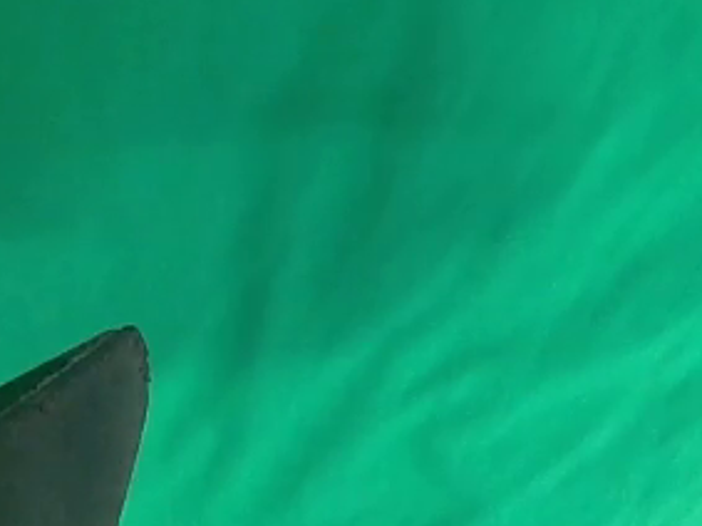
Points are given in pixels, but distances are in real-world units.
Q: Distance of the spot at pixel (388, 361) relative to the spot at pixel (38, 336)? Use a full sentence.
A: The distance from the spot at pixel (38, 336) to the spot at pixel (388, 361) is 7.8 cm.
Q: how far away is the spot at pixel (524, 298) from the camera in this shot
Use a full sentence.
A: From the lens, the spot at pixel (524, 298) is about 23.4 cm away.
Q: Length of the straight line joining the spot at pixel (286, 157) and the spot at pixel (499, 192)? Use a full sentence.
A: distance from the spot at pixel (286, 157) to the spot at pixel (499, 192) is roughly 5.1 cm
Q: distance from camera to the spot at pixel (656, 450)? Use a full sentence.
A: The spot at pixel (656, 450) is at a depth of 28.0 cm.
